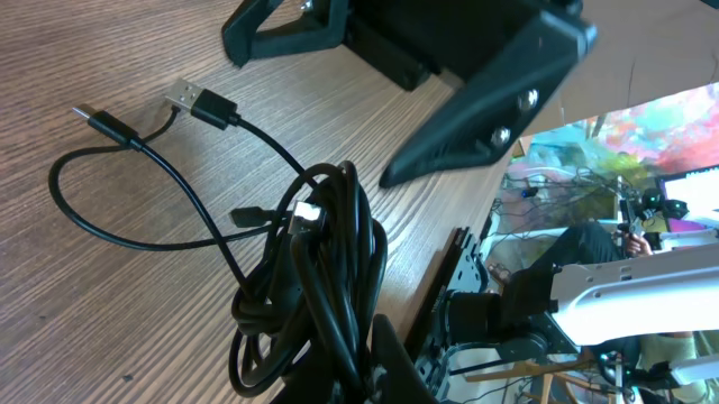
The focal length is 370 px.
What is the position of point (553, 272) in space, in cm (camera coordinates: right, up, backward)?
(19.8, -7.1, -37.1)

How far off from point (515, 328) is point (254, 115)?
0.33 m

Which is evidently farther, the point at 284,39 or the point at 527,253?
the point at 527,253

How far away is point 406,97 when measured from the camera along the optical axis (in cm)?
50.5

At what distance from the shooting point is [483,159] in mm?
161

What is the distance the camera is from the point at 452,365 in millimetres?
451

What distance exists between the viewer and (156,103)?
0.851 feet

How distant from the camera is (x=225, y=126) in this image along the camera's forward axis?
0.25 metres

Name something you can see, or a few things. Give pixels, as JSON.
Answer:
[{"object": "cables", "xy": [327, 264]}]

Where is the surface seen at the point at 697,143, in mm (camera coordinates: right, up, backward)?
(1788, 319, -1913)

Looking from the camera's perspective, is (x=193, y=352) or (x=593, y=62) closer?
(x=193, y=352)

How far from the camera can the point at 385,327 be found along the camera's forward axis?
8.2 cm

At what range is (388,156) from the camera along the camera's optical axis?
0.45 metres

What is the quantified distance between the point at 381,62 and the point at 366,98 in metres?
0.25

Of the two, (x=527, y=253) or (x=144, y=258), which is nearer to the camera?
(x=144, y=258)

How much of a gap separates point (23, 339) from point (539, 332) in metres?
0.40

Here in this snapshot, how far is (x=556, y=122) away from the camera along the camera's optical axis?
77.1 cm

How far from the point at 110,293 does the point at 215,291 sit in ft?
0.22
